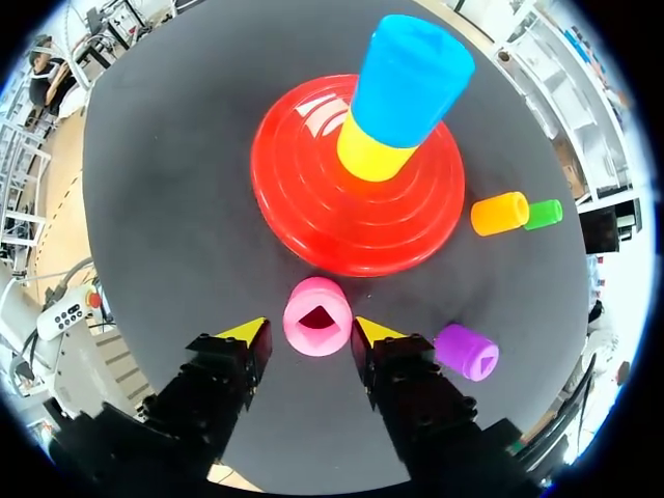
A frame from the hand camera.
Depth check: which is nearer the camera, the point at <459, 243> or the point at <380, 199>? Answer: the point at <380, 199>
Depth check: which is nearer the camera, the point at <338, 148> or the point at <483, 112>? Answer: the point at <338, 148>
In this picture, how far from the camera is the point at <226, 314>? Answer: 6.0 inches
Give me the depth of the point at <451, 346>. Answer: 5.2 inches
